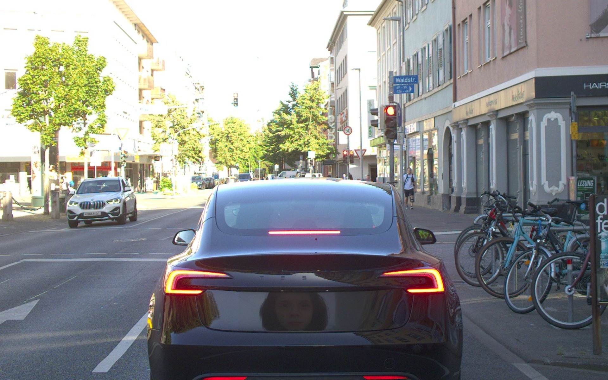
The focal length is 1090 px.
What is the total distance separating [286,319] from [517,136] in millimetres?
27404

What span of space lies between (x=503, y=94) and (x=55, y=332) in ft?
78.6

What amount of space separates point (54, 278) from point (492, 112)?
20926mm

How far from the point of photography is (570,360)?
8.61 meters

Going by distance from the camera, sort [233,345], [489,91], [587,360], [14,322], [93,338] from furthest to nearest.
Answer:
[489,91] → [14,322] → [93,338] → [587,360] → [233,345]

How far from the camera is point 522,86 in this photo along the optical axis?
98.0 feet

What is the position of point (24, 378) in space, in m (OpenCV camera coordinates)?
(-2.06, 1.42, 8.05)

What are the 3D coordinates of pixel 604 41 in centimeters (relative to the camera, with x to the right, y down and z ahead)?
(747, -355, 2678)

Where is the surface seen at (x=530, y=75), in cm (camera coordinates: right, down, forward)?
(613, -295, 2914)

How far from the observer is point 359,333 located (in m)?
5.71

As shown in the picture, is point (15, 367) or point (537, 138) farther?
point (537, 138)

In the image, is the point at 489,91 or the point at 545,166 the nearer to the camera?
the point at 545,166

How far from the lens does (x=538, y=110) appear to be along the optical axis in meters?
28.1

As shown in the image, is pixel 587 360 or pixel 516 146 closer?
pixel 587 360

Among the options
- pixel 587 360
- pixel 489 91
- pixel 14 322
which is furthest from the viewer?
pixel 489 91

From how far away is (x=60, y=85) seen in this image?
1723 inches

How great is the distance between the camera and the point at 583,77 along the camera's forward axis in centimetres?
2686

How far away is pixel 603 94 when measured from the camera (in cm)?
2671

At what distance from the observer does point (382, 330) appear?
5.66 m

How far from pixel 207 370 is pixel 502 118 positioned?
27731 millimetres

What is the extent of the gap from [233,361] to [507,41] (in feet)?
91.6

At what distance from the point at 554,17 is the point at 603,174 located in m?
5.76

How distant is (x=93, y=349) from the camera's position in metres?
9.42
